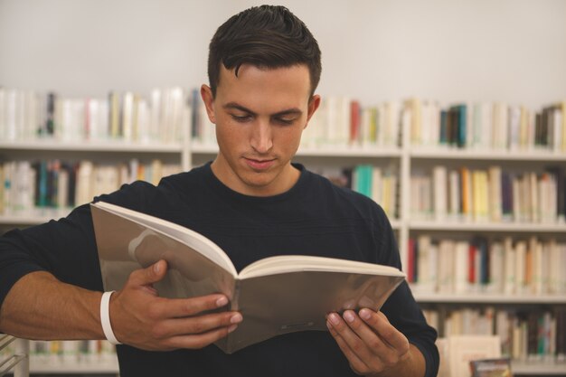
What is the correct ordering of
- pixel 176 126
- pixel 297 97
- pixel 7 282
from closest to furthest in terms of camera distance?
pixel 7 282, pixel 297 97, pixel 176 126

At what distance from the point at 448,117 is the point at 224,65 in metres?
2.22

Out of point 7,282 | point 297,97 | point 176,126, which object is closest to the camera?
point 7,282

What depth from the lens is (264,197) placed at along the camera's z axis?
1.14m

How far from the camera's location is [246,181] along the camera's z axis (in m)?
1.09

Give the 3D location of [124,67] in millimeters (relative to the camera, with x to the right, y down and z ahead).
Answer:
(-917, -700, 3254)

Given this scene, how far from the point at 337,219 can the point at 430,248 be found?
2.04 metres

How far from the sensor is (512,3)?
11.2 ft

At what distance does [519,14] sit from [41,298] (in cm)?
336

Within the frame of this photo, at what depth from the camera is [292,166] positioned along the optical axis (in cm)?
126

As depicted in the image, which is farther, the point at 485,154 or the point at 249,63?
the point at 485,154

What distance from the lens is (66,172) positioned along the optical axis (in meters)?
2.93

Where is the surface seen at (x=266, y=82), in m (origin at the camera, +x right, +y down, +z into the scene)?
(-0.03, -0.20, 1.04)

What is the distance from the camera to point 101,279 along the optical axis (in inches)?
42.8

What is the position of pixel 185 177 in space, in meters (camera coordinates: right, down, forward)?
(-0.20, -0.02, 1.18)

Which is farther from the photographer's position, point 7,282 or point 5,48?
point 5,48

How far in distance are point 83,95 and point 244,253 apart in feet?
8.16

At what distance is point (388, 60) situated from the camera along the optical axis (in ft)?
11.1

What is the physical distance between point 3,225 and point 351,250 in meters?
2.55

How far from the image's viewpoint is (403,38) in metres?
3.39

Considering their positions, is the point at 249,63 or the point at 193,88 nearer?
the point at 249,63

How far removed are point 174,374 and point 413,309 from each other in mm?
498

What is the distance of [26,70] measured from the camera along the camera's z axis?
3.20 metres
